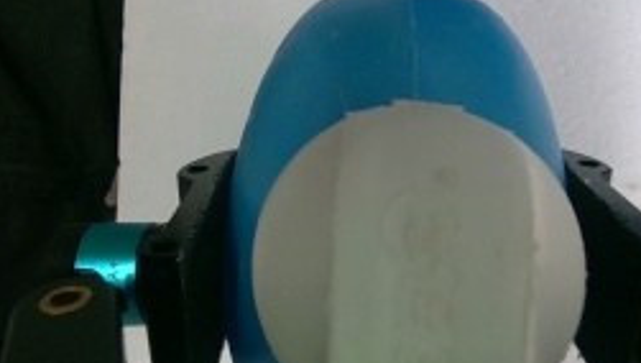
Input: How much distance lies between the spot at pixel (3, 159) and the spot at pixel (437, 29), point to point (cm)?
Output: 25.4 centimetres
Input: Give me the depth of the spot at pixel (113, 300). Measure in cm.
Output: Its depth is about 6.8 centimetres.
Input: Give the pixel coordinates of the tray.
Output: No tray in view, so I can't say.
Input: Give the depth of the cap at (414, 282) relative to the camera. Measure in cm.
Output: It's roughly 5.6 centimetres from the lens.
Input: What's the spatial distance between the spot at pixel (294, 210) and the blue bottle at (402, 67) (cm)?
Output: Best guess: 3.1 centimetres.
